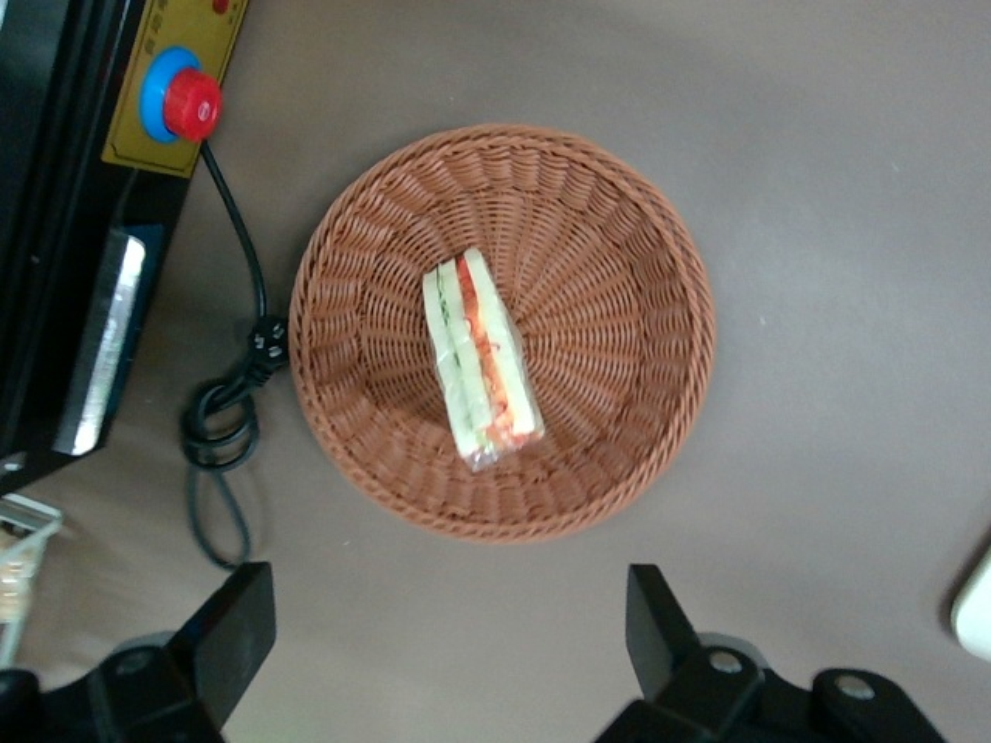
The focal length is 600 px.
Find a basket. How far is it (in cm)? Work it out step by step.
Position in the image: (657, 256)
Endpoints: (290, 333), (716, 333)
Span in the image = 716 − 290 = 426 px
Physical span ≈ 29.1 cm
Depth = focal length × physical span ÷ span in the image = 600 × 29.1 ÷ 426 = 41.0 cm
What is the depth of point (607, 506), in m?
0.438
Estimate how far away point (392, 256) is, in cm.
44.1
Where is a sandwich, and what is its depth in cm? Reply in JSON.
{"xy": [482, 361], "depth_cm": 37.4}
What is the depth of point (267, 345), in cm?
44.5
